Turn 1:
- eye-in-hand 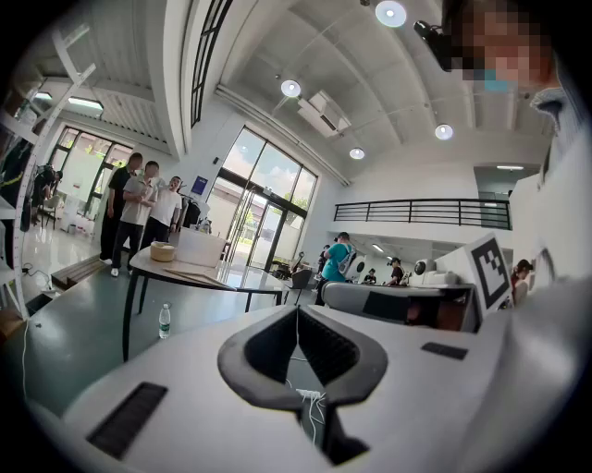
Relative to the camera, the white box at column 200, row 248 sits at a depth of 0.94 m.
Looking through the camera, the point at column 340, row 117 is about 3.41 m away.
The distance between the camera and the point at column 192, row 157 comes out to 2.95 m.
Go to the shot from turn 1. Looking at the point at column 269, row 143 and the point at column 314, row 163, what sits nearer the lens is the point at column 269, row 143.
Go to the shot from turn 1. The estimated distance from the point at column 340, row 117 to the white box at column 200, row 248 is 4.96 m.
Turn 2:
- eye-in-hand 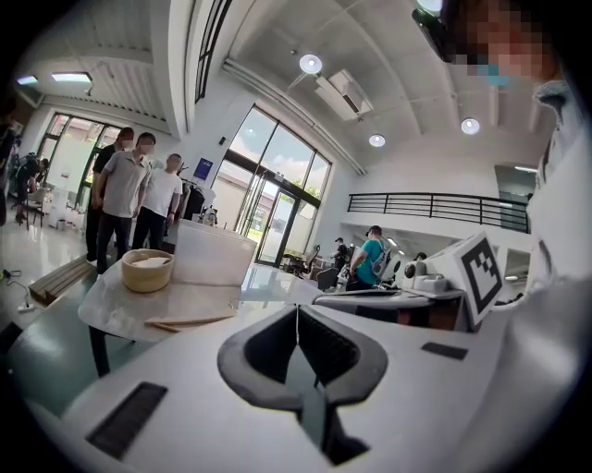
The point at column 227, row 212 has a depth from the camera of 3.42 m.
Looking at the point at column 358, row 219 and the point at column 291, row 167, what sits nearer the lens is the point at column 291, row 167.
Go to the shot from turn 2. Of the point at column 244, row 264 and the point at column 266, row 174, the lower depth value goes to the point at column 244, row 264.
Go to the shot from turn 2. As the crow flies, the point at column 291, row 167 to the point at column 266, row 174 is 1.09 m.
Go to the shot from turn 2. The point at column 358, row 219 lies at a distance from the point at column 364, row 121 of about 3.78 m.
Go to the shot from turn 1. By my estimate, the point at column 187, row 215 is 2.85 m from the camera.
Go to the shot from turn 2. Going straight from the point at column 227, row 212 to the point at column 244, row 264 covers 3.25 m.
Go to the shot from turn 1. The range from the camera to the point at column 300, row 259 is 4.09 m.
